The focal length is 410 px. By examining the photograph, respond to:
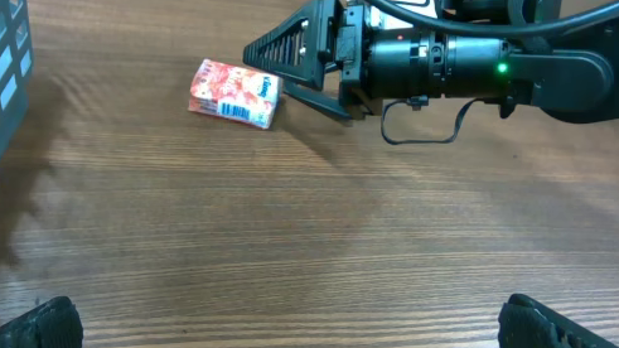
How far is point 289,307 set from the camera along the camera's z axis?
0.882 feet

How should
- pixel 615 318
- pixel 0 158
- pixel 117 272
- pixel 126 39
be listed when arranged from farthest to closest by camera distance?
pixel 126 39 > pixel 615 318 > pixel 0 158 > pixel 117 272

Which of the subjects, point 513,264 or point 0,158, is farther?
point 513,264

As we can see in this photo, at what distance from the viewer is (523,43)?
0.256m

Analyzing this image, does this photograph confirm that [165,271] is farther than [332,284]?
No

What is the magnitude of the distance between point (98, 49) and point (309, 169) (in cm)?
23.7

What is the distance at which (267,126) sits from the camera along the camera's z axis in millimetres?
374

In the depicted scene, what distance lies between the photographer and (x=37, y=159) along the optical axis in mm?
289

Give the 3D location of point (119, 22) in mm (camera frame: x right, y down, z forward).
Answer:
(-202, -161, 424)

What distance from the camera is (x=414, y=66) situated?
11.61 inches

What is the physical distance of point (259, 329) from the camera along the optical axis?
0.832ft

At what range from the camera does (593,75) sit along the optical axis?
22.9 cm

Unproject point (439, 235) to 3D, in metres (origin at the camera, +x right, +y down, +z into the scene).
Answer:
(0.108, 0.051, 0.345)

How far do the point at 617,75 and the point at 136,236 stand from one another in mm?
306

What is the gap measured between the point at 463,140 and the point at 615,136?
245mm

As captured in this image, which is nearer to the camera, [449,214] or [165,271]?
[165,271]

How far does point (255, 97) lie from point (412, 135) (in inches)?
6.63

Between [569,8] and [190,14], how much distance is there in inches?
26.37

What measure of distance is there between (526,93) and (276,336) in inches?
8.57

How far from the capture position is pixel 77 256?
0.826 feet

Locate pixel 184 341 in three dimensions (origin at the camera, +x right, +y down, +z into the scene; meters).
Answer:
(-0.074, 0.098, 0.237)

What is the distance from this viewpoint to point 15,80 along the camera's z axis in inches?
10.82

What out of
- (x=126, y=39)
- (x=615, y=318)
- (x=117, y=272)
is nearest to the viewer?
(x=117, y=272)
